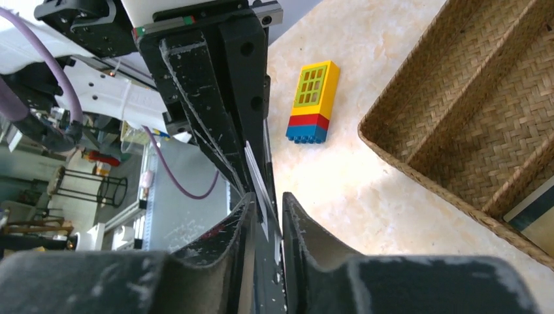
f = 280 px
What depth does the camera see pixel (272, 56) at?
About 0.65 m.
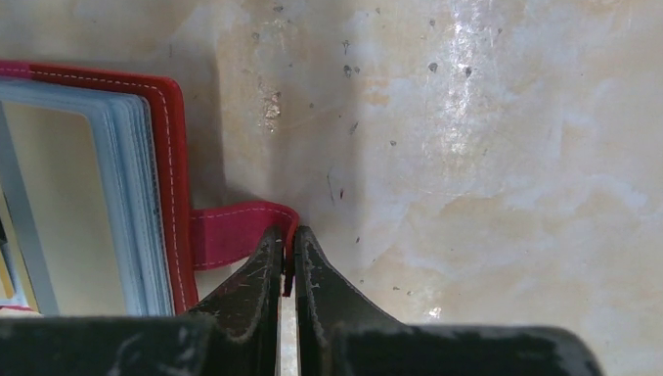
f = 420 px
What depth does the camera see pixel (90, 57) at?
About 0.13 m.
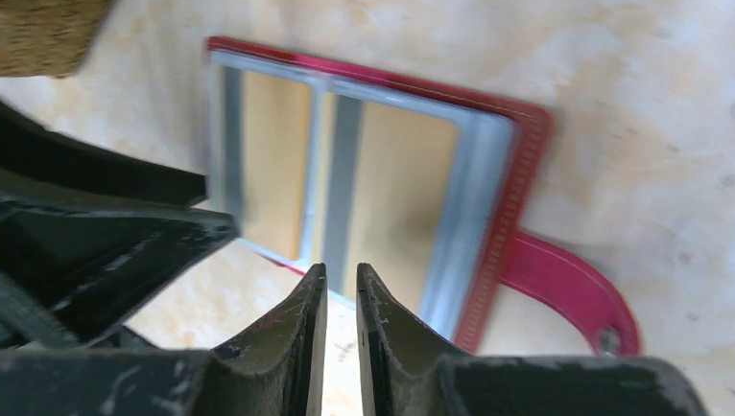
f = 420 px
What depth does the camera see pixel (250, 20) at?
About 0.18 m.
